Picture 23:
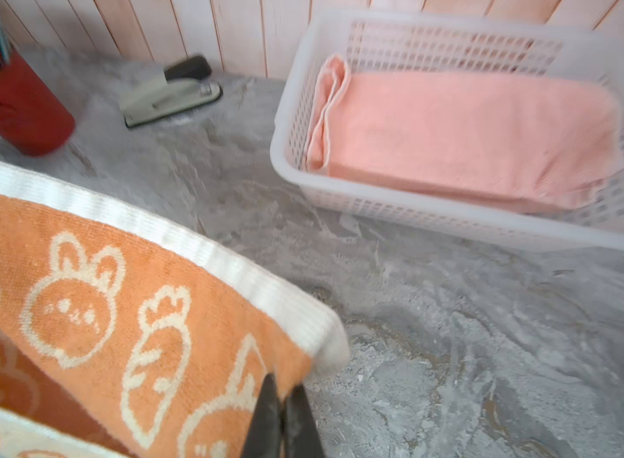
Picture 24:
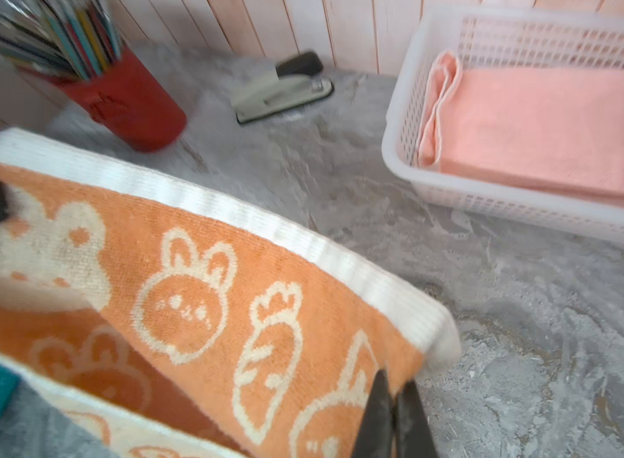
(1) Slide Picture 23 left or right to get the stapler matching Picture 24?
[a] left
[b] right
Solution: [b]
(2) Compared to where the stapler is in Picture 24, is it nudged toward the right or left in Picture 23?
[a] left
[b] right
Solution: [a]
